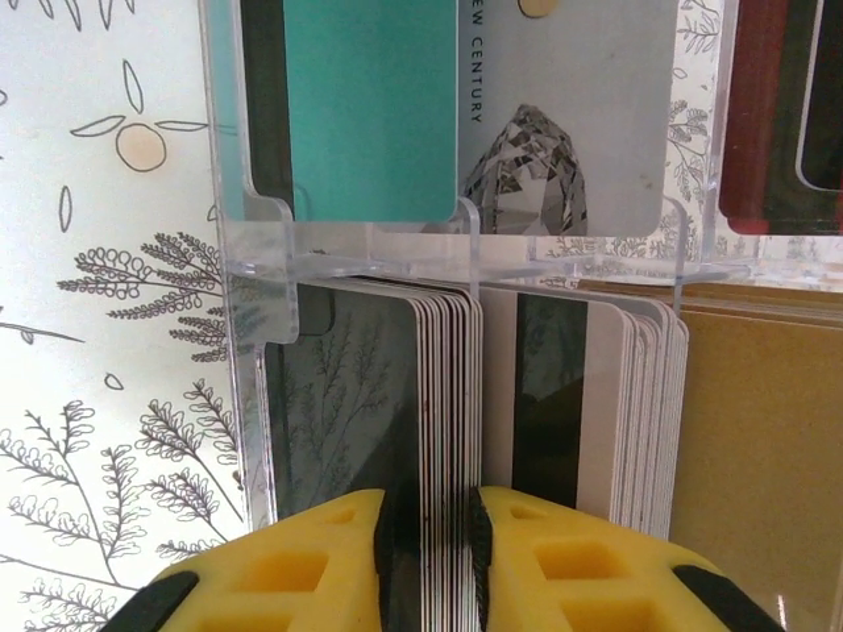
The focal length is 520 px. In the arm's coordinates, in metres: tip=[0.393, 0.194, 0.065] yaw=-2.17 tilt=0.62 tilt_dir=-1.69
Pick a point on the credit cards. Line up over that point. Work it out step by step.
Credit cards: pixel (441, 396)
Going straight down, the gripper lands at: (431, 511)
Gap right in the image: about -0.001 m
Gap up in the image: about 0.024 m
Image right, in the arm's axes = (cos(yaw), sin(yaw)) = (cos(-2.17), sin(-2.17)) = (-0.564, -0.826)
Image up, in the arm's axes = (-sin(yaw), cos(yaw)) = (0.826, -0.564)
Move = gap right * image right + gap up * image up = -0.001 * (-0.564, -0.826) + 0.024 * (0.826, -0.564) = (0.020, -0.013) m
New position = tip + move = (0.393, 0.194) + (0.020, -0.013) = (0.413, 0.181) m
Distance to move = sqrt(0.020^2 + (-0.013)^2) = 0.024 m
Lined up before the move (within 0.02 m)? 0.024 >= 0.02, so no
